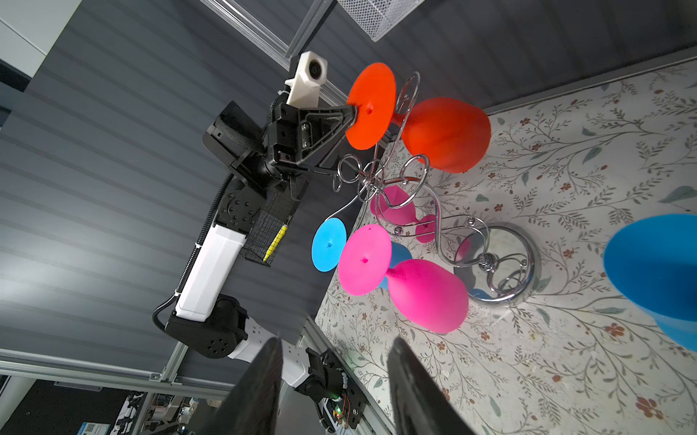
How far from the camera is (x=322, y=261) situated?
1.178ft

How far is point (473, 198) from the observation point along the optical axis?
0.558 meters

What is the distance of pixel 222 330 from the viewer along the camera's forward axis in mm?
436

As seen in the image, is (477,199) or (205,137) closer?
(205,137)

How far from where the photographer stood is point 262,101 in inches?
31.85

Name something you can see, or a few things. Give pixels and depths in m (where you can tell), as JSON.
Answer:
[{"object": "rack", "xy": [524, 240], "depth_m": 0.426}, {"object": "orange-red glass", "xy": [445, 132]}]

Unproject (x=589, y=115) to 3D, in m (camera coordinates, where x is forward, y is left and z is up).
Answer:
(0.433, -0.448, 0.162)

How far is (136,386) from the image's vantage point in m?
0.685

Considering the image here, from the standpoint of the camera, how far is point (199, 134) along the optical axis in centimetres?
73.7

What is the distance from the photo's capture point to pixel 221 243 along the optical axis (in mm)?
375

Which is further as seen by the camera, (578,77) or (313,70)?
(578,77)

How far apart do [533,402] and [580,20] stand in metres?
0.570

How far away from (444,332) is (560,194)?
0.321 metres

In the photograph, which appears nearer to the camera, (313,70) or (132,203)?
(313,70)

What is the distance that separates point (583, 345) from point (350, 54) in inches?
30.07

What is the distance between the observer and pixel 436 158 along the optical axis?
29.0 centimetres

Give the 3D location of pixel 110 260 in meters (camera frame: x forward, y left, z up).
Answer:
(0.667, 0.621, -0.120)

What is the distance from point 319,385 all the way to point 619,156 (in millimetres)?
711
